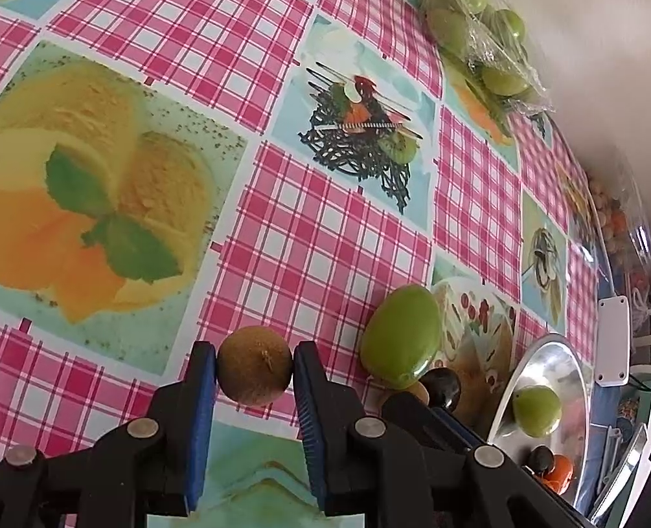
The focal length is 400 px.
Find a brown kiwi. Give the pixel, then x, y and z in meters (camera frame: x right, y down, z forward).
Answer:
(255, 376), at (-0.020, 0.033, 0.114)

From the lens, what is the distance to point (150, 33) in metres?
0.161

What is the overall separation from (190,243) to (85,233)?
0.043m

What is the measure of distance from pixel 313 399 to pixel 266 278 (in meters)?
0.091

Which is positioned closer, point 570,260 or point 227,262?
point 227,262

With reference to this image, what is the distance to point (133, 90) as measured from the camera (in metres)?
0.151

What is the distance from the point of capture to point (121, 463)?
5.9 cm

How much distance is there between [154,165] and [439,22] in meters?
0.295

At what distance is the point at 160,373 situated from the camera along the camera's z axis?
138mm

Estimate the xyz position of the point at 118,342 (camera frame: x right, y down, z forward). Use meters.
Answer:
(-0.075, 0.030, 0.131)

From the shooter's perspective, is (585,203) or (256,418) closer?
(256,418)

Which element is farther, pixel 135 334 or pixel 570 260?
pixel 570 260

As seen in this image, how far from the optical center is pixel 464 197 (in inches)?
11.15

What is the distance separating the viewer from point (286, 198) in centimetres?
18.8

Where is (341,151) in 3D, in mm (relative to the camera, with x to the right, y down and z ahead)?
(10, -62, 217)

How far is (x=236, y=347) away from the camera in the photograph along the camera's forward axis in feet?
0.380

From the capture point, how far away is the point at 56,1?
0.132 m

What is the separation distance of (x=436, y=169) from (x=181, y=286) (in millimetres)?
196
